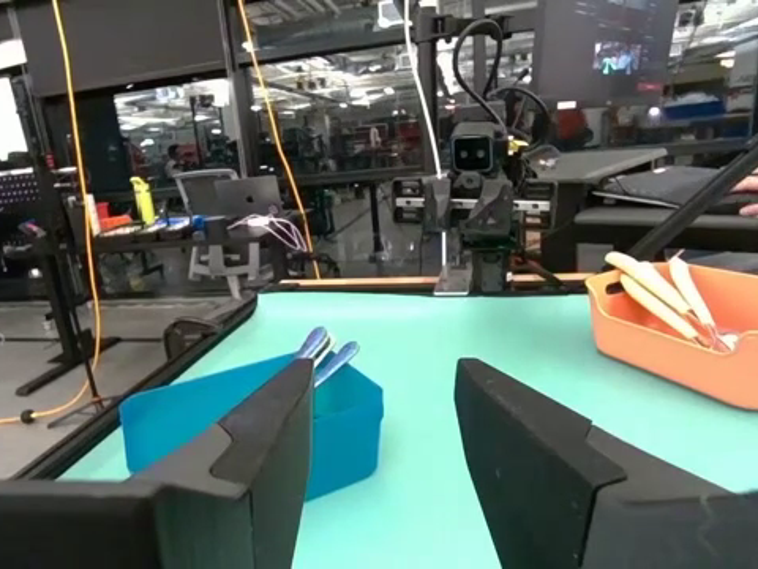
(1) Which way is the blue bin seen at x=168, y=413, left or right of the gripper jaws? Answer in JSON.
Solution: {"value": "left"}
(2) the handle seen at x=351, y=348 less than 80 centimeters from the end effector fingertips
Answer in JSON.
Solution: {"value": true}
(3) What is the remaining forward travel for the fingers to reach the blue bin seen at x=168, y=413? [cm] Answer in JSON.
Solution: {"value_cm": 27.6}
